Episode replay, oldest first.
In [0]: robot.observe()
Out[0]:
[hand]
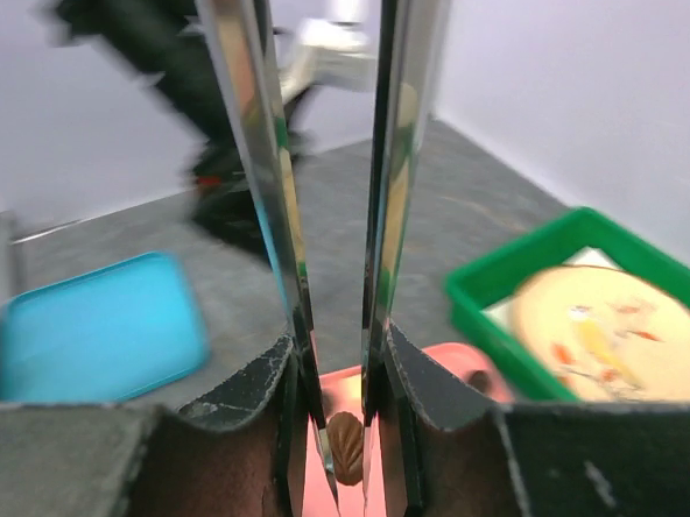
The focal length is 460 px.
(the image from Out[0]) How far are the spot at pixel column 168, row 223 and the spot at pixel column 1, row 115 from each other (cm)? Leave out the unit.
23.2
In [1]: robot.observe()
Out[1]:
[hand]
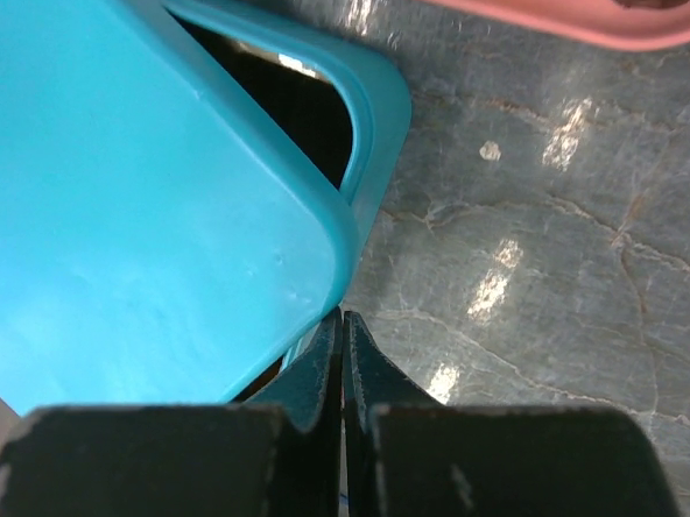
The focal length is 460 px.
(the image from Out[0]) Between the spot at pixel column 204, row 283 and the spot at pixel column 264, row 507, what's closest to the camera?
spot at pixel column 264, row 507
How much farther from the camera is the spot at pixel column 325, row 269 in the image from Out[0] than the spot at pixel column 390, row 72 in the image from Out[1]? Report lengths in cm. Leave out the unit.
41.0
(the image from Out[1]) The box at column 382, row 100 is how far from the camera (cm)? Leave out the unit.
13.1
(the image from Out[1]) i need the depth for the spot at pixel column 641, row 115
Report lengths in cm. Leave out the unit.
14.6
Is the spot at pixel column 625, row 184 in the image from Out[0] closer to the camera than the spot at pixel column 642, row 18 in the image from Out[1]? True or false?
False.
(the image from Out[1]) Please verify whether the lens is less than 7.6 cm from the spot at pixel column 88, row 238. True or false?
False.
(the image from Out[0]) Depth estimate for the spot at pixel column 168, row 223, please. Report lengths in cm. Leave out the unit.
62.4
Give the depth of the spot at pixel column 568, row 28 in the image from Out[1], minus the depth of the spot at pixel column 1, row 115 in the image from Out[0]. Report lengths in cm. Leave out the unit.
-43.1
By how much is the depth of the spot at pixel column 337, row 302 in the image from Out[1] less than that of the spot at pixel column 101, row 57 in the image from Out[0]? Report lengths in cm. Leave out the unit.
44.3
